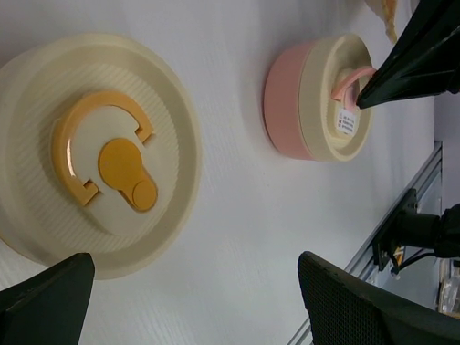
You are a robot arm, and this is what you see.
<question>Do we move right or left to line up with the round cream plastic lid near (85, 146)?</question>
<answer>Left</answer>
<question>how far forward along the gripper's axis is the round cream plastic lid near (85, 146) relative to the finger tips</question>
<answer>42 millimeters</answer>
